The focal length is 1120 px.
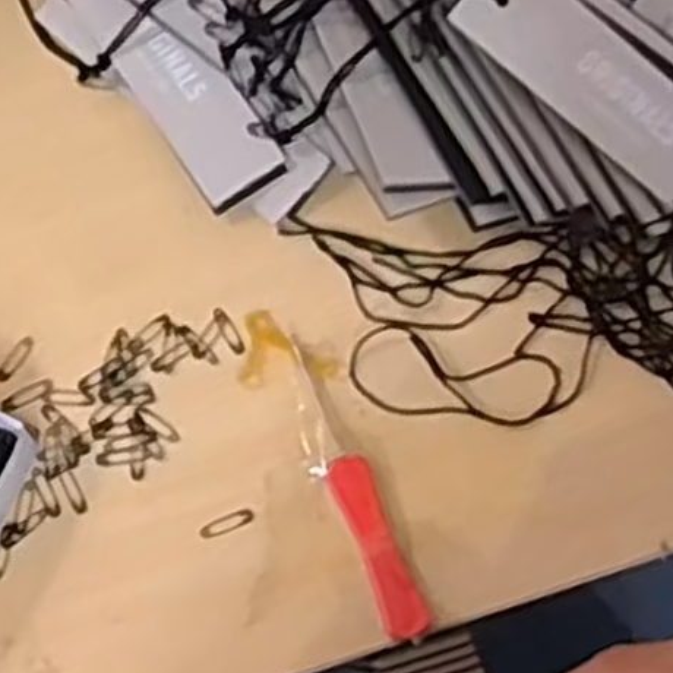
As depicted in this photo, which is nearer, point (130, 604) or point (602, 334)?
point (130, 604)

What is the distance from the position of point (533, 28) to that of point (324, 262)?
0.11 meters

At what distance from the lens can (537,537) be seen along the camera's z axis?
0.39 m

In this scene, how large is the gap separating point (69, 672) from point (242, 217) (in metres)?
0.17

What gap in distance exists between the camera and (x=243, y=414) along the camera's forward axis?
398 millimetres

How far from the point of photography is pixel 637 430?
405 mm

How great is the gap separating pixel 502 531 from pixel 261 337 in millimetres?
111

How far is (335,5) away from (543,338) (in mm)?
142

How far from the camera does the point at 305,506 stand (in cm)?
38.8

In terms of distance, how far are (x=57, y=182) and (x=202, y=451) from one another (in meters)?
0.12

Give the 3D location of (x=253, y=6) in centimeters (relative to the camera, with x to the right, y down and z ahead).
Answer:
(-3.1, -11.9, 42.2)

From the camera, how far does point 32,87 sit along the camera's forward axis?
43.3cm

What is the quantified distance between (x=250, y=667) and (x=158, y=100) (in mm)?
209

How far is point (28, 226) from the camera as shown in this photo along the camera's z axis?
417 mm

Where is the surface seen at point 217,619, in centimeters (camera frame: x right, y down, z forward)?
(-4.1, 9.8, 37.7)

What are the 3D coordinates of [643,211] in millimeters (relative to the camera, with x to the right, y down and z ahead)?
(108, -43, 414)

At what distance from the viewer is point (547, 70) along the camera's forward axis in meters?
0.41

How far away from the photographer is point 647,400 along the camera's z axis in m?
0.41

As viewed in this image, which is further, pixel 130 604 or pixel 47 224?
pixel 47 224

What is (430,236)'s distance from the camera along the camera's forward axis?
1.389 feet
